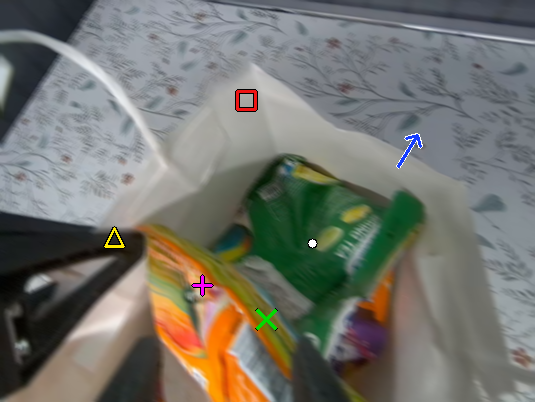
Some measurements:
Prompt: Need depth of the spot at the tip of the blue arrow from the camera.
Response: Around 0.432 m.

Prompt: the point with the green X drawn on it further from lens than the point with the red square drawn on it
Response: No.

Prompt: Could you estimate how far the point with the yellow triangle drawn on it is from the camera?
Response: Around 0.169 m.

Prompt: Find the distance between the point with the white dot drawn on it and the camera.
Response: Around 0.227 m.

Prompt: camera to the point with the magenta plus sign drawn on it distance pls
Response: Around 0.164 m.

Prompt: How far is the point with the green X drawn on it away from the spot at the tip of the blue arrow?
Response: Around 0.350 m.

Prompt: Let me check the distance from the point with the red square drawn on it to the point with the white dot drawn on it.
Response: Around 0.095 m.

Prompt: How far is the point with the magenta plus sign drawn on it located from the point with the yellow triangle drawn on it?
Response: Around 0.051 m.

